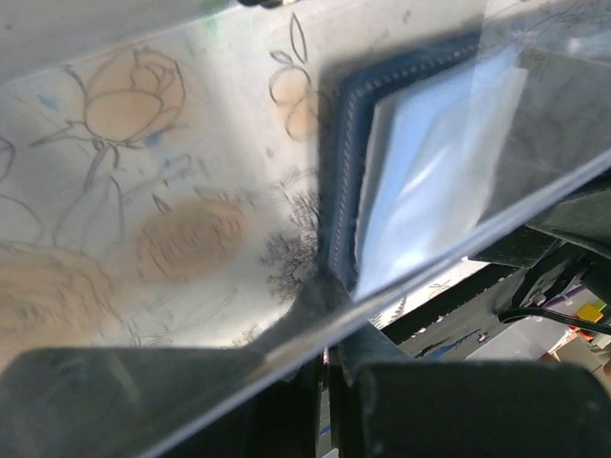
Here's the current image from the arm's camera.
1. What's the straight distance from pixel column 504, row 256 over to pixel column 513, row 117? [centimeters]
About 5.8 cm, straight-line.
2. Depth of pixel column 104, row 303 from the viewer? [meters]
Roughly 0.104 m.
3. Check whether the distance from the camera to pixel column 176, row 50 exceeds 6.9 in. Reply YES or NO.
NO
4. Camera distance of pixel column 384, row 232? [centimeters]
Estimated at 13.5 cm.
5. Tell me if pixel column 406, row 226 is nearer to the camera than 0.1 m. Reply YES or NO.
NO
